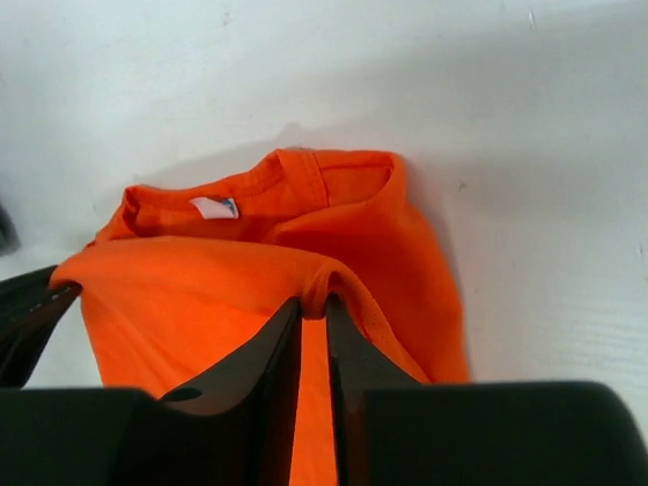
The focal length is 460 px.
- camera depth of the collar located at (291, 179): 20.8 cm
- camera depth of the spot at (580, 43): 13.6 cm
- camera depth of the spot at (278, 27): 19.6 cm
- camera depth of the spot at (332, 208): 19.3 cm
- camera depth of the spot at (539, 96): 14.7 cm
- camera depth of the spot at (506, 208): 16.5 cm
